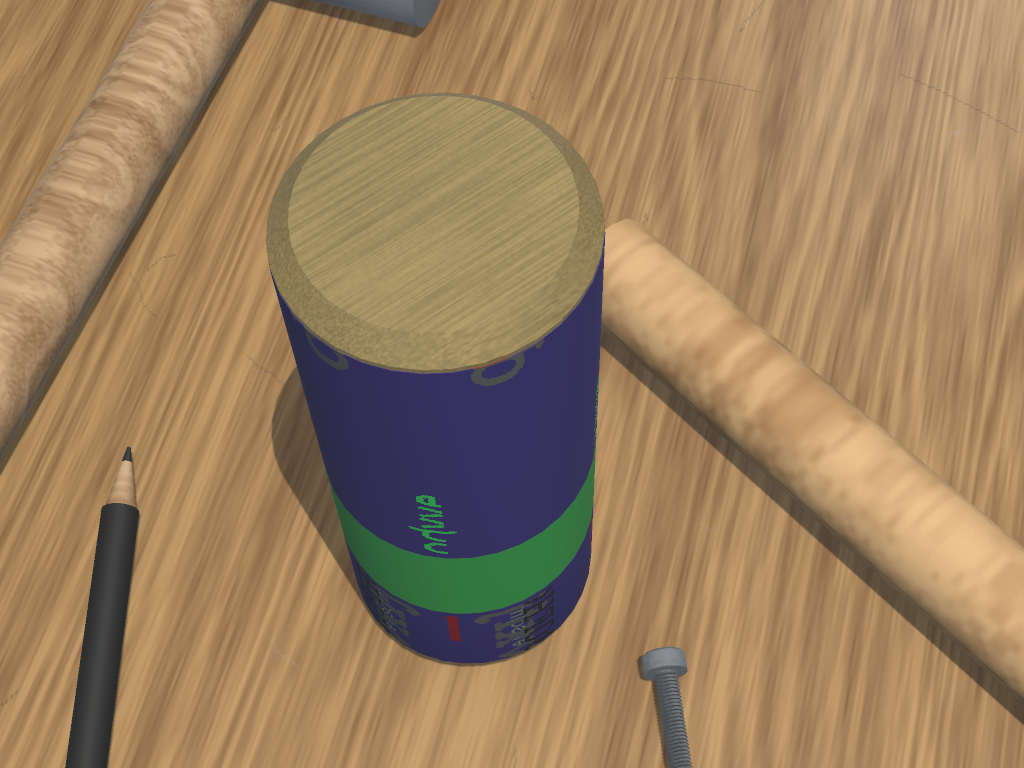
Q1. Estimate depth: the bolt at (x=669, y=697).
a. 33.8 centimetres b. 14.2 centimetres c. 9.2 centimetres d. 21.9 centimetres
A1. a. 33.8 centimetres

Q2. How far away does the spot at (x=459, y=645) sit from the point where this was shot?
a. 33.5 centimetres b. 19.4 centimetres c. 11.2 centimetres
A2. a. 33.5 centimetres

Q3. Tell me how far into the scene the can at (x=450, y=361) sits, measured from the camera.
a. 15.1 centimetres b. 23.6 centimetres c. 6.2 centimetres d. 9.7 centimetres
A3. b. 23.6 centimetres

